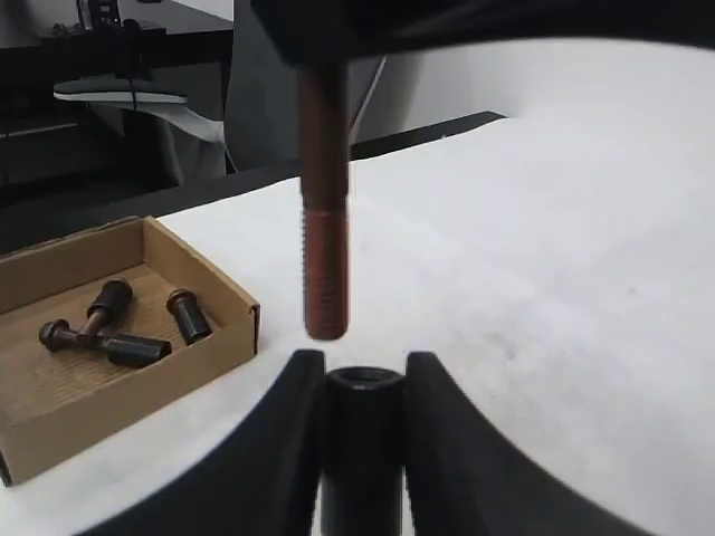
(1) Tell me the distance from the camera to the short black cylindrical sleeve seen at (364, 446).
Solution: About 0.110 meters.
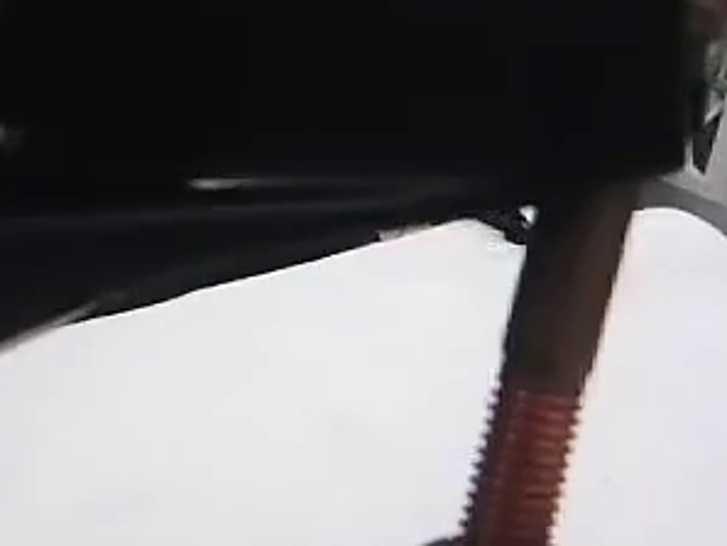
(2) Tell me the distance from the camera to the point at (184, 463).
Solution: About 0.556 meters.
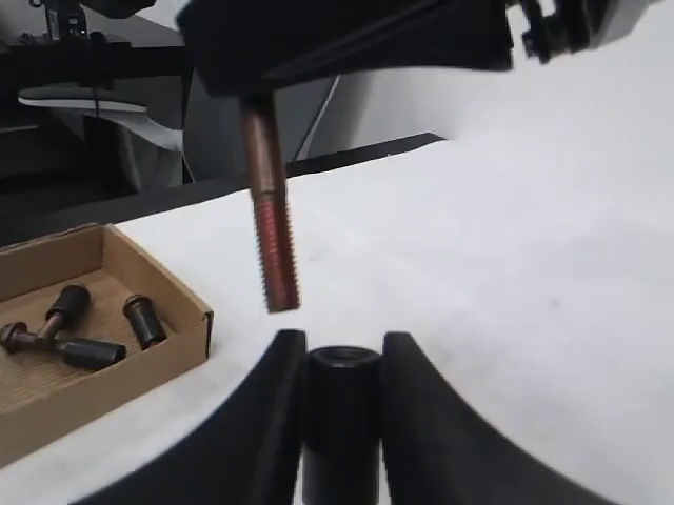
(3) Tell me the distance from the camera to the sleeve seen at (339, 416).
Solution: About 0.110 meters.
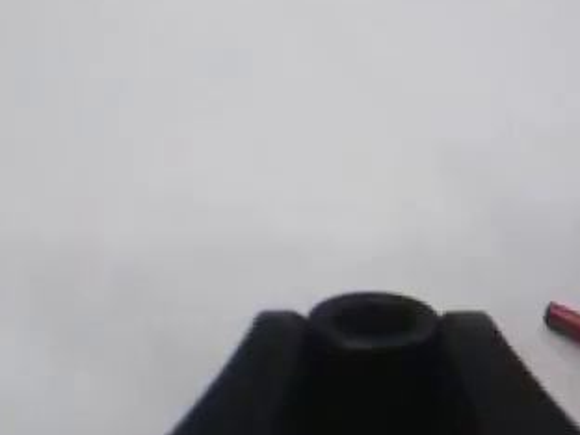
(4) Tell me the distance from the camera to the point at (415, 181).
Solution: About 0.425 meters.
